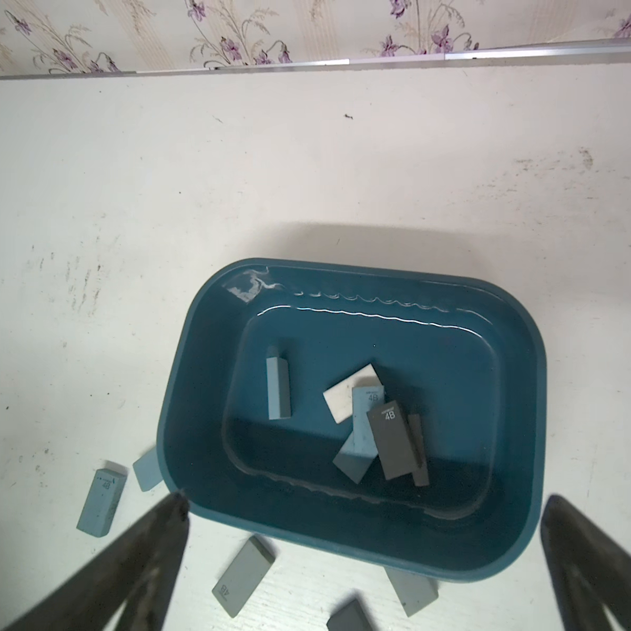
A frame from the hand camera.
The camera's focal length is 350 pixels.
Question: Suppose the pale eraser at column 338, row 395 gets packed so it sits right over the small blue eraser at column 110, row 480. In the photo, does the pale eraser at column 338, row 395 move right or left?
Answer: Left.

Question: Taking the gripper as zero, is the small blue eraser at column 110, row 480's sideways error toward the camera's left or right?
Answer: Left.

